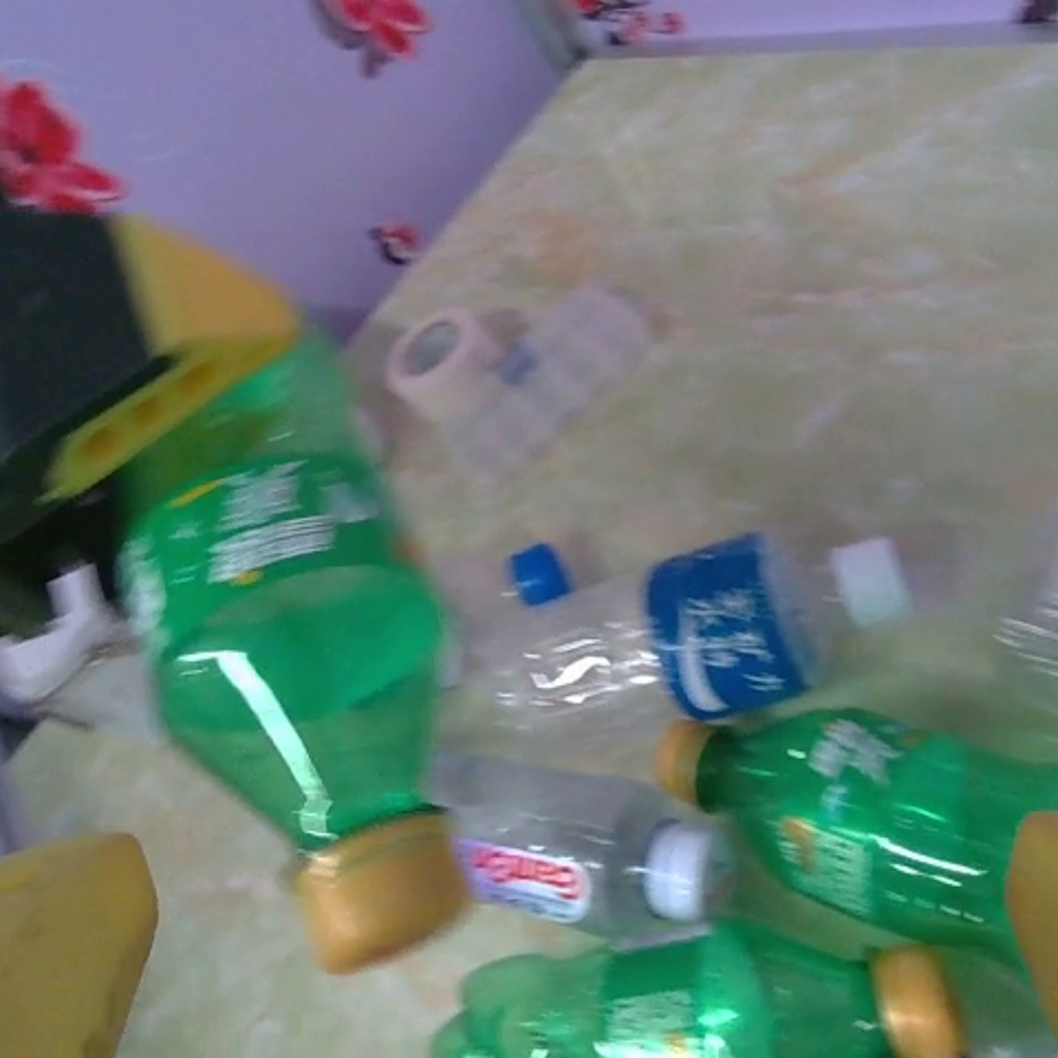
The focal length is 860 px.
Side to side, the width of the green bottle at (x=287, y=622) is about 5.6 centimeters.
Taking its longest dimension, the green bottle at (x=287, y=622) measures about 11.7 centimeters.
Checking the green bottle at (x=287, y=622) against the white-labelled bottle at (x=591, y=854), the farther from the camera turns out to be the white-labelled bottle.
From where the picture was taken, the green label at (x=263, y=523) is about 16.6 centimeters away.
